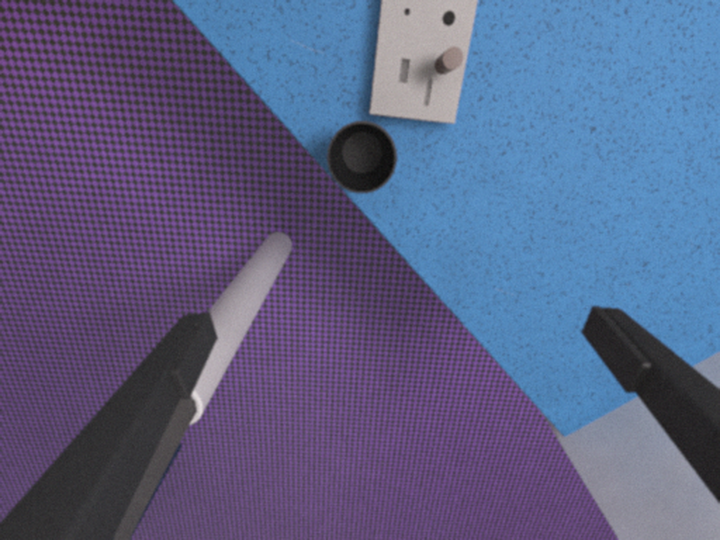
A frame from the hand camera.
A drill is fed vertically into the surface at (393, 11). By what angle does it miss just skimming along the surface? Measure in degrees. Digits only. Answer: 90
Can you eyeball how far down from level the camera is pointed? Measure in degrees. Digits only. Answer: 68
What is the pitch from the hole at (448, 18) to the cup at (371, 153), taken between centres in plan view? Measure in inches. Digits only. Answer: 6
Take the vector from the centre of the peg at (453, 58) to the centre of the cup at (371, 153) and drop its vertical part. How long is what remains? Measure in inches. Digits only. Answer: 5
